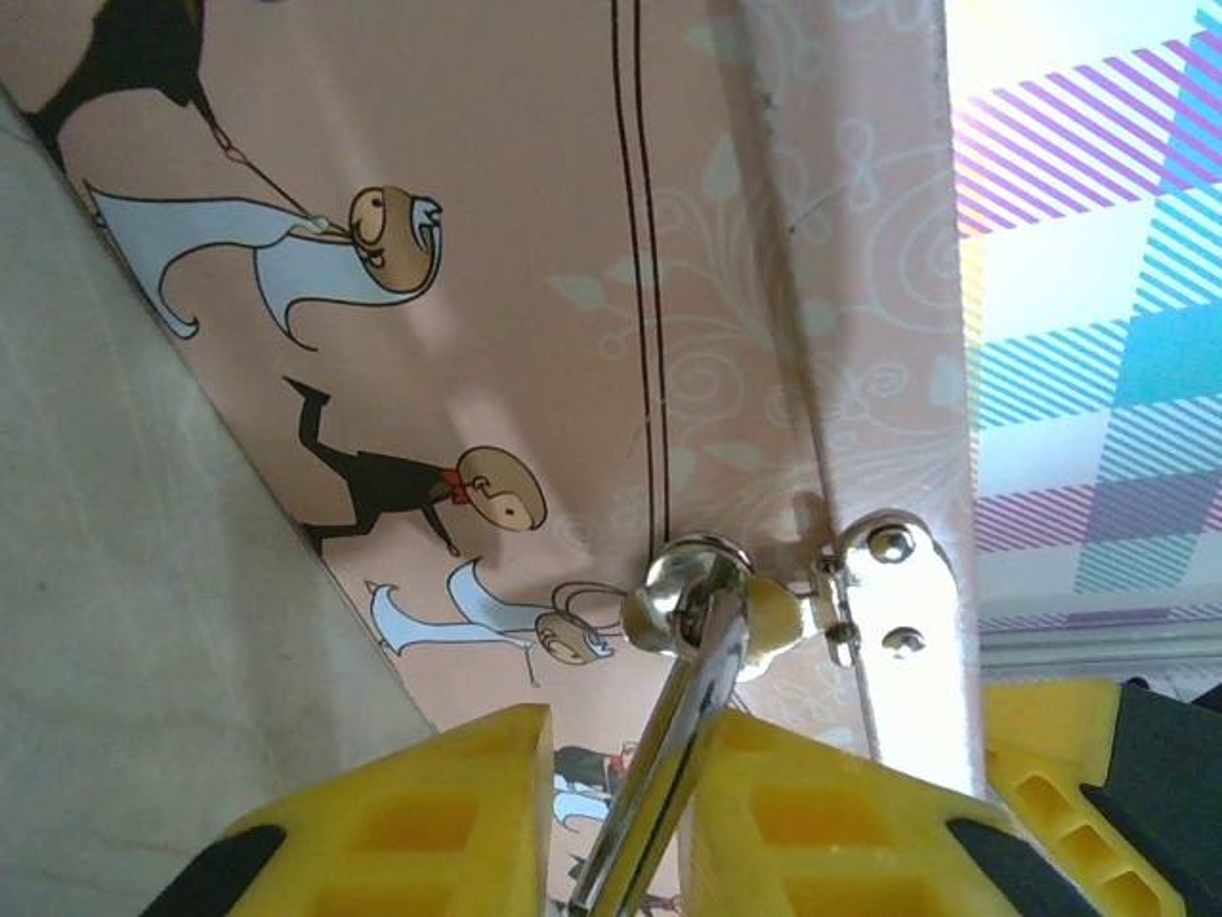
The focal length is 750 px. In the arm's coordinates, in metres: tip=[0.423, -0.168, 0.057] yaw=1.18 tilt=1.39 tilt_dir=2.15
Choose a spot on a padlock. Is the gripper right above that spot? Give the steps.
Padlock: at (688, 589)
Going straight down, the gripper lands at: (330, 757)
Offset right in the picture ≈ -0.011 m (as if seen from straight overhead; perspective puts the point's pixel right of the landing spot)
Offset up in the picture ≈ 0.015 m
Picture right, in the arm's axes = (cos(yaw), sin(yaw)) = (cos(1.18), sin(1.18)) = (0.381, 0.925)
Picture up, in the arm's axes = (-sin(yaw), cos(yaw)) = (-0.925, 0.381)
Move = offset right × picture right + offset up × picture up = -0.011 × (0.381, 0.925) + 0.015 × (-0.925, 0.381) = (-0.018, -0.004) m
New position = tip + move = (0.423, -0.168) + (-0.018, -0.004) = (0.405, -0.172) m
Length of the move = √((-0.018)² + (-0.004)²) = 0.018 m
Lined up (within 0.02 m)? 0.018 < 0.02, so yes
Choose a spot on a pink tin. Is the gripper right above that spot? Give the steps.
Pink tin: at (573, 230)
Going straight down, the gripper lands at: (330, 757)
Offset right in the picture ≈ -0.044 m (as if seen from straight overhead; perspective puts the point's pixel right of the landing spot)
Offset up in the picture ≈ 0.041 m
Picture right, in the arm's axes = (cos(yaw), sin(yaw)) = (cos(1.18), sin(1.18)) = (0.381, 0.925)
Picture up, in the arm's axes = (-sin(yaw), cos(yaw)) = (-0.925, 0.381)
Move = offset right × picture right + offset up × picture up = -0.044 × (0.381, 0.925) + 0.041 × (-0.925, 0.381) = (-0.055, -0.025) m
New position = tip + move = (0.423, -0.168) + (-0.055, -0.025) = (0.368, -0.193) m
Length of the move = √((-0.055)² + (-0.025)²) = 0.060 m
Lined up (within 0.02 m)? 0.060 ≥ 0.02, so no
